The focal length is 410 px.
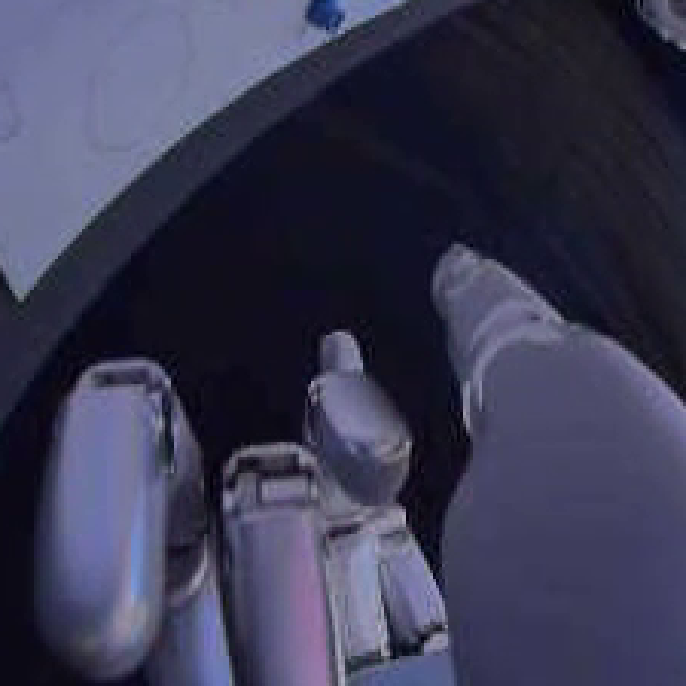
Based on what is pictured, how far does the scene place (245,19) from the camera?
228 mm

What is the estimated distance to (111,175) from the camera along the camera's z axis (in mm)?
217

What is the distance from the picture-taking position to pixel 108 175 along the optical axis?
0.214m

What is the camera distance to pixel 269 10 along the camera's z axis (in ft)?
0.784
